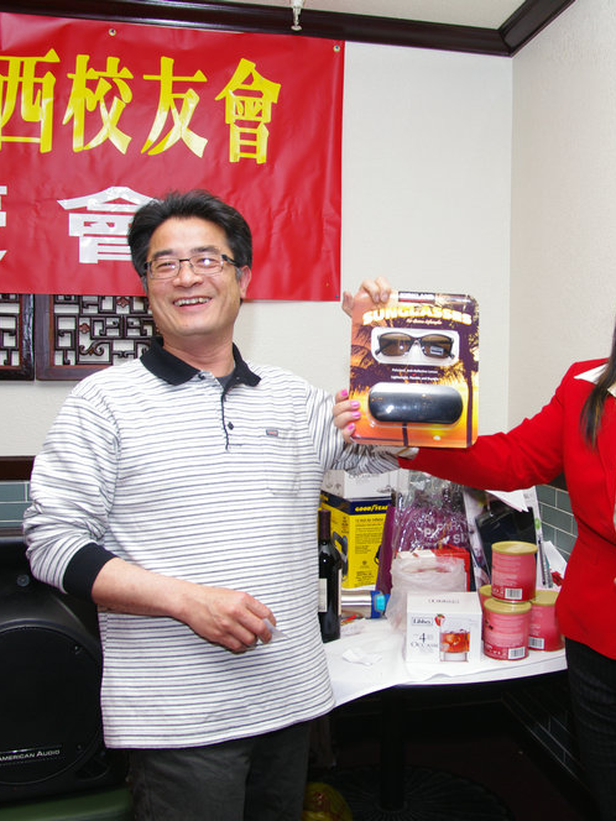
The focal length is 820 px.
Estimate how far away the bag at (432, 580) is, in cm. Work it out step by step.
Endpoints: (391, 589), (468, 589)
Physical size ≈ 19.4 cm
Size in pixels = 468 - 391 = 77 px
Distance from the camera = focal length * physical size / size in pixels = 820 * 19.4 / 77 = 206.6 cm
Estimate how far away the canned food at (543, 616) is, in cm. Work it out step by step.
Endpoints: (547, 588), (545, 651)
Physical size ≈ 14.8 cm
Size in pixels = sqrt((547 - 545)^2 + (651 - 588)^2) = 63 px
Distance from the camera = focal length * physical size / size in pixels = 820 * 14.8 / 63 = 192.6 cm
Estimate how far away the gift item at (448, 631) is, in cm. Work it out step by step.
Endpoints: (405, 627), (482, 627)
Physical size ≈ 17.5 cm
Size in pixels = 482 - 405 = 77 px
Distance from the camera = focal length * physical size / size in pixels = 820 * 17.5 / 77 = 186.4 cm
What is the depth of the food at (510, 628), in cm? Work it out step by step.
Endpoints: (504, 600), (504, 660)
Physical size ≈ 13.4 cm
Size in pixels = 660 - 600 = 60 px
Distance from the camera = focal length * physical size / size in pixels = 820 * 13.4 / 60 = 183.1 cm
